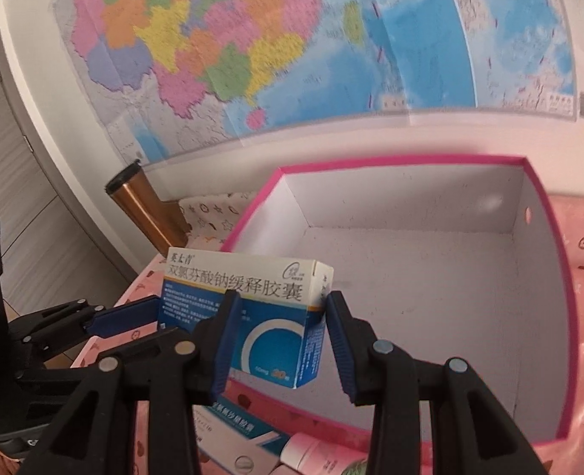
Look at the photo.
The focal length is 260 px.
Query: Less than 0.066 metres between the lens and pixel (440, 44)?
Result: No.
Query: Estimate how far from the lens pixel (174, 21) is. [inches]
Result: 9.7 inches.
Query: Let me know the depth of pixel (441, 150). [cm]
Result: 24.4 centimetres.
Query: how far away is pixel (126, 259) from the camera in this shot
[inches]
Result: 50.8 inches.
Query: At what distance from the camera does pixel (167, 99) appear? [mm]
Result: 369 millimetres.
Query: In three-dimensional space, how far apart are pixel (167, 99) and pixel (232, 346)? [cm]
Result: 43.8 centimetres.
